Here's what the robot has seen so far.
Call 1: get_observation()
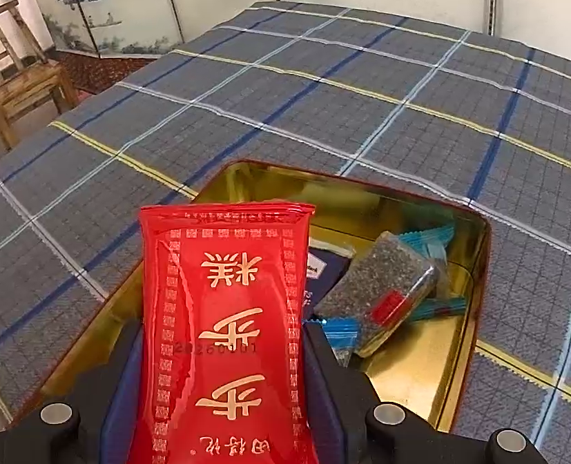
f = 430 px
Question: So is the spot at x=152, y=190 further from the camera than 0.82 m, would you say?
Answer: no

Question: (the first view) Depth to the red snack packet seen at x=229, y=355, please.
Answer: 0.109 m

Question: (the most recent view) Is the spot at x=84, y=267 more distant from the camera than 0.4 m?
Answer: no

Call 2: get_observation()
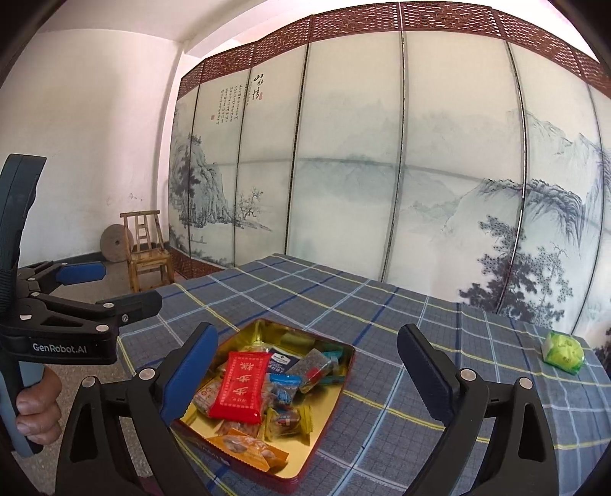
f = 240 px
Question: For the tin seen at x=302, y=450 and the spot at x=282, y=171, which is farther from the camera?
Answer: the spot at x=282, y=171

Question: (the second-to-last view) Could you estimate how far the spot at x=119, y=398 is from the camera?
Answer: 0.083 m

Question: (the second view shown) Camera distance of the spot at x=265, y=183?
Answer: 1.189 m

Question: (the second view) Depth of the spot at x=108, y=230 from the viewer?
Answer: 2.030 m

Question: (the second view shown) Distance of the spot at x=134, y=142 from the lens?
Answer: 2.090 m

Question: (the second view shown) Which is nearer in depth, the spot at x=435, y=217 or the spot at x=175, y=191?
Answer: the spot at x=435, y=217

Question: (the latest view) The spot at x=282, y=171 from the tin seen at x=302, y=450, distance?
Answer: 1.113 m

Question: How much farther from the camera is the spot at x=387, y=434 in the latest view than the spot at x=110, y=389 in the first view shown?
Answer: 0.141 m

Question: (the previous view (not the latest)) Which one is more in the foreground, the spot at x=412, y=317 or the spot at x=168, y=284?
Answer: the spot at x=168, y=284

